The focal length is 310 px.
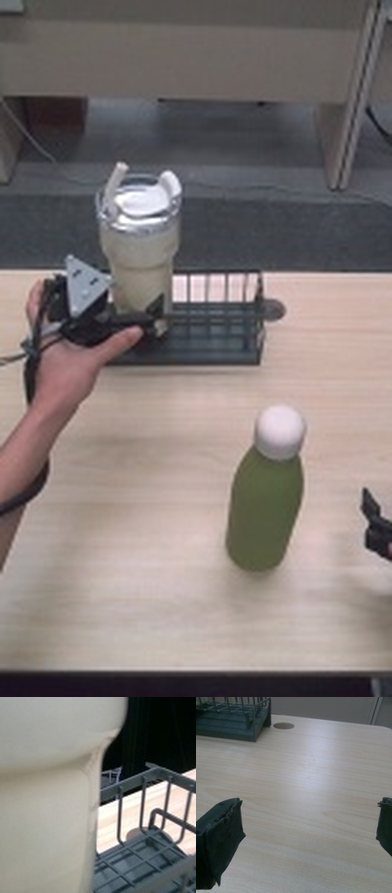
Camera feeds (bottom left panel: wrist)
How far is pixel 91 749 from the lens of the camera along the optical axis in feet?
0.328

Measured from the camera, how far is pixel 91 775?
4.63 inches

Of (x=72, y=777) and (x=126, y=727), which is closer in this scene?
(x=72, y=777)

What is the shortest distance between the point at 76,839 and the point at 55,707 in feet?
0.203

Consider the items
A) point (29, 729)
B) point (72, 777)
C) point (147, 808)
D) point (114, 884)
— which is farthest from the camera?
point (147, 808)

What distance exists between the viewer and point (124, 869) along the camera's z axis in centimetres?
27.3

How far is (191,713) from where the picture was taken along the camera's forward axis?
50.41 inches

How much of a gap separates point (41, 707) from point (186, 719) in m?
1.302

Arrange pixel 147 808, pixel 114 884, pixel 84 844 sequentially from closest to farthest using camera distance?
pixel 84 844
pixel 114 884
pixel 147 808

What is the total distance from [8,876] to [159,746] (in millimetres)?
1462

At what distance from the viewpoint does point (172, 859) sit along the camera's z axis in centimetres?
28.7

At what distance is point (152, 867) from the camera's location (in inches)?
11.04

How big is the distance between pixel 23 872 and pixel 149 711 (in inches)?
54.96

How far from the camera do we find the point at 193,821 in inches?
15.86

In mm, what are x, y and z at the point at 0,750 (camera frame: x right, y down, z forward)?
(-27, -12, 83)

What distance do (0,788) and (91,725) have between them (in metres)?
0.034

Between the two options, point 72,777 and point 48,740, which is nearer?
point 48,740

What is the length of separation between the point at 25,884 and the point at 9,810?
1.52 inches

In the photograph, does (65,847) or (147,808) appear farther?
(147,808)

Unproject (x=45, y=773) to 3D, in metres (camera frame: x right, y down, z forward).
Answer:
(-0.017, -0.007, 0.097)

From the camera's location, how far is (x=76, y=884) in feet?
0.470

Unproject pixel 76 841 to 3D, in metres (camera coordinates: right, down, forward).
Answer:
(-0.009, 0.019, 0.129)

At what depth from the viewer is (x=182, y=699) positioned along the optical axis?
1295 millimetres
